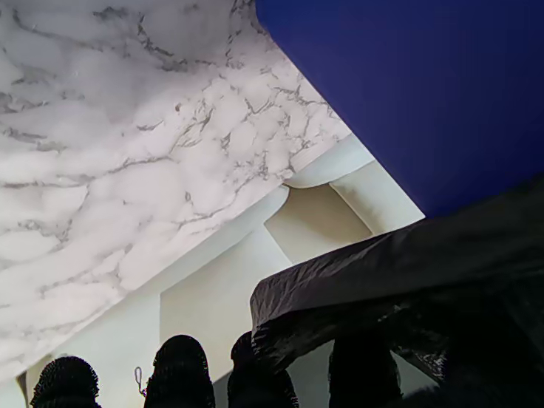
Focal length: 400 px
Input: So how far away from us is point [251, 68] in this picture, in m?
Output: About 0.27m
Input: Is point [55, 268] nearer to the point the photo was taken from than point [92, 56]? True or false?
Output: False
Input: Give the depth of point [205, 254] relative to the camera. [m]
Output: About 0.57m
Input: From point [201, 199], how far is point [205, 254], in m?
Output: About 0.22m
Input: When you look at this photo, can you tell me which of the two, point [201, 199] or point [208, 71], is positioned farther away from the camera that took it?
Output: Point [201, 199]
